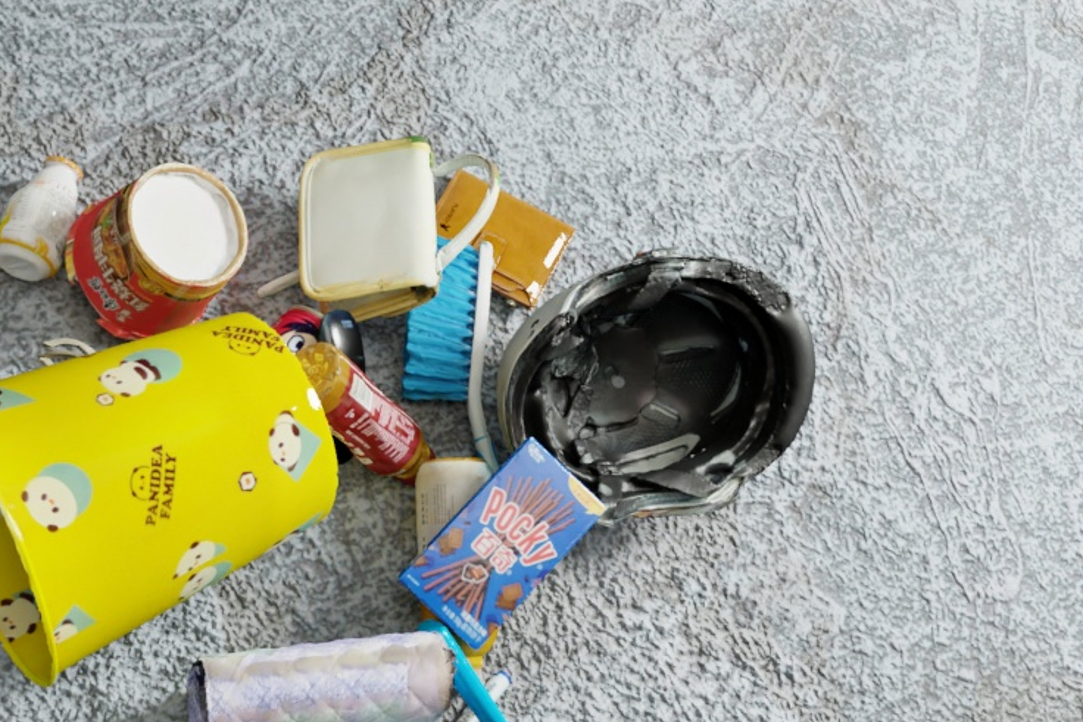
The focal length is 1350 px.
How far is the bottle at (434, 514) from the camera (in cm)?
112.4
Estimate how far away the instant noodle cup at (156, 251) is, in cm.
114.1
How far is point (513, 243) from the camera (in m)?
1.268
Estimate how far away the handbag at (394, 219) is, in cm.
119.1
